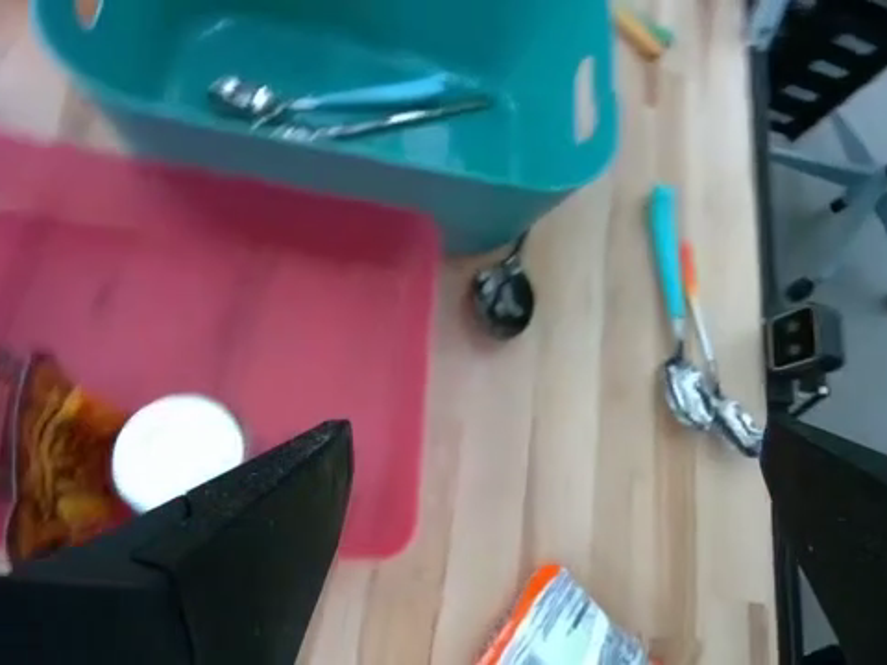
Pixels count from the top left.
> If you pull the white lid toward the centre of the photo, on which side of it are you, left or right?
A: right
B: left
A
> To keep the white lid in view, which half of the photo should you cover, the right or left?
A: right
B: left
A
